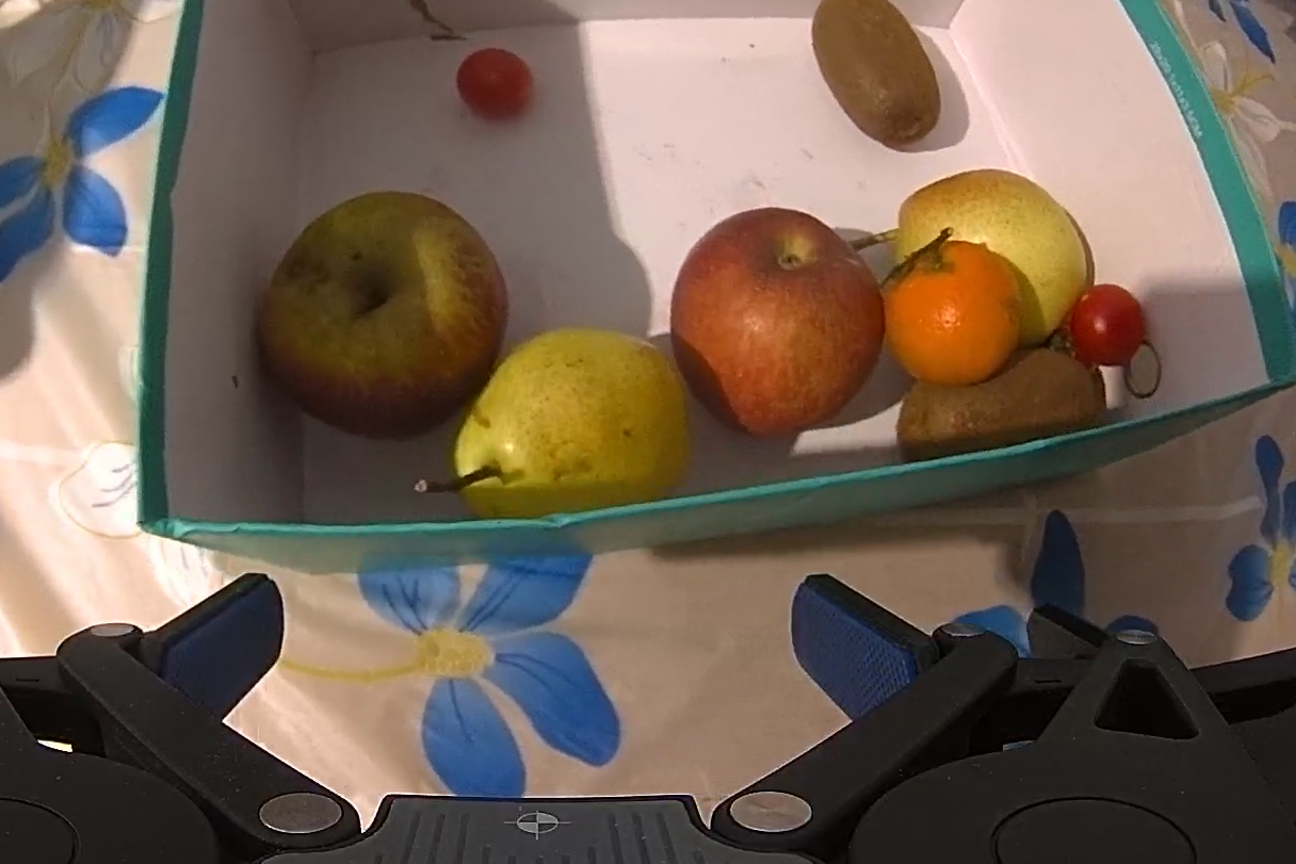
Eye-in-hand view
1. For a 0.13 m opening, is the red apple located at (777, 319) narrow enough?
yes
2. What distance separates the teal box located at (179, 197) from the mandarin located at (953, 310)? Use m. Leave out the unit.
0.193
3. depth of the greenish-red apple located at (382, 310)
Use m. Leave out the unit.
0.201
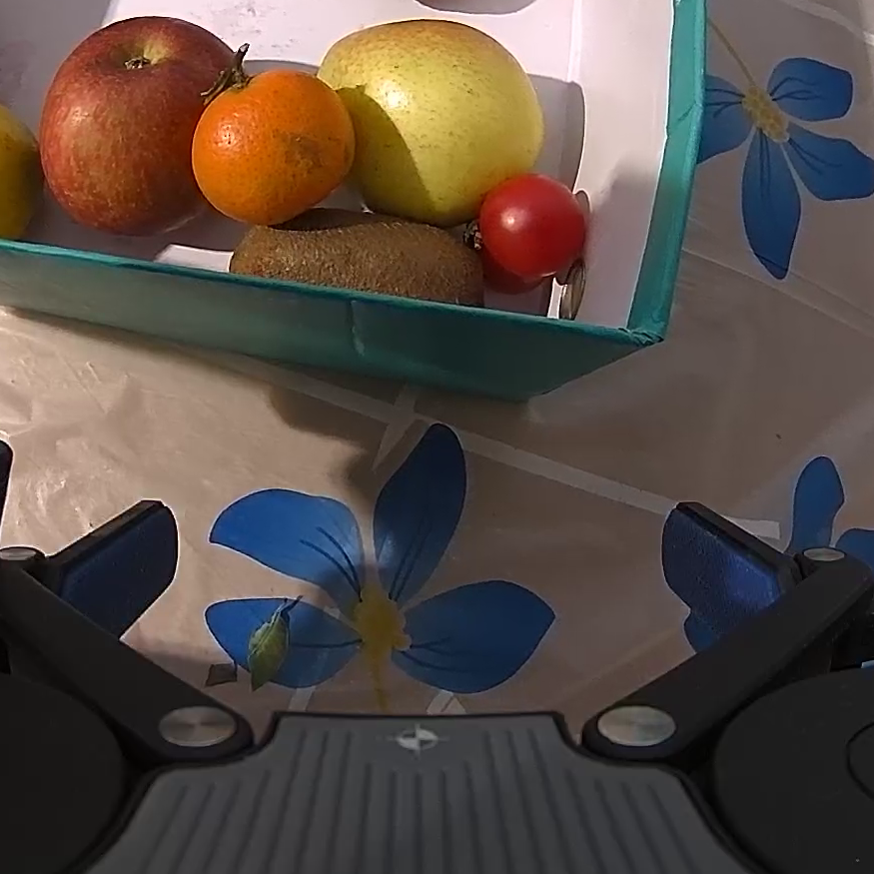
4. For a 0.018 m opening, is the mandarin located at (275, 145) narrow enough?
no
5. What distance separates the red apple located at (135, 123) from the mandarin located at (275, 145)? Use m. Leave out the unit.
0.042
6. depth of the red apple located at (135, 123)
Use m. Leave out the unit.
0.177
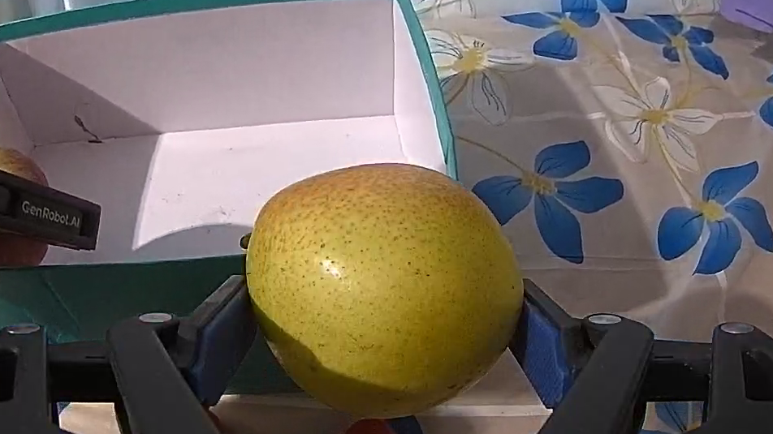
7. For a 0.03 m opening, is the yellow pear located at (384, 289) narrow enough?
no
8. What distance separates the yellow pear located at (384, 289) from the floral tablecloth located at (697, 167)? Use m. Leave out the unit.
0.347
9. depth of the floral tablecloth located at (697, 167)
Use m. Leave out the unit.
0.376
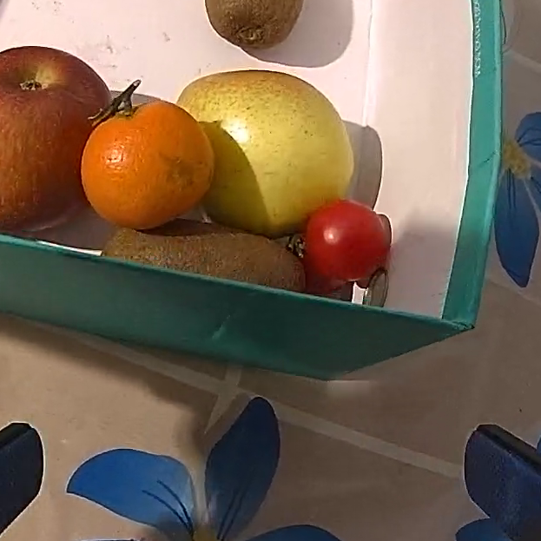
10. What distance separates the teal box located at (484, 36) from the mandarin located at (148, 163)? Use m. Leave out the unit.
0.107
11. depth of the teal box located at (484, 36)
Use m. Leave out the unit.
0.178
